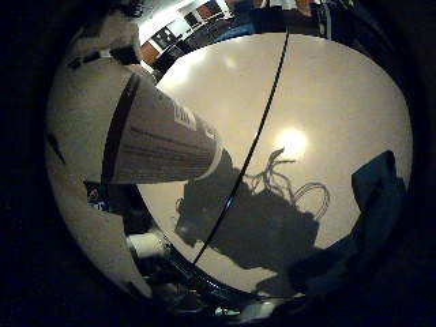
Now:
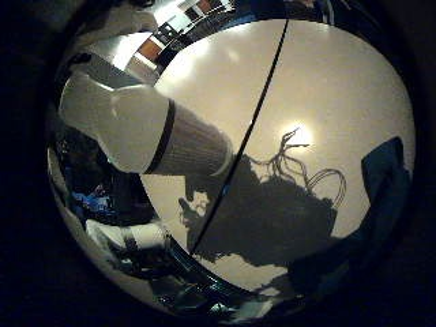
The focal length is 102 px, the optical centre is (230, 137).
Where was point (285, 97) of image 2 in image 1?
[275, 117]
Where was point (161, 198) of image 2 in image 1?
[158, 206]
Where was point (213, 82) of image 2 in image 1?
[209, 97]
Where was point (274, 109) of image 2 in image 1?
[265, 129]
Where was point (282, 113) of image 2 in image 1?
[272, 133]
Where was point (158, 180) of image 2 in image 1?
[155, 189]
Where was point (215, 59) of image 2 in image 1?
[212, 72]
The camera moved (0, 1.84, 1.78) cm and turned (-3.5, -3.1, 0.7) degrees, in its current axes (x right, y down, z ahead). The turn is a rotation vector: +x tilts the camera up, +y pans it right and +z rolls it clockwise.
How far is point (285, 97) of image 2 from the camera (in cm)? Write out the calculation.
In image 1: (275, 117)
Lens distortion: too large to triangulate
Depth ≈ 15.3 cm
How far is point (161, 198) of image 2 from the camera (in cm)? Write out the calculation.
In image 1: (158, 206)
Lens distortion: too large to triangulate
Depth ≈ 21.2 cm
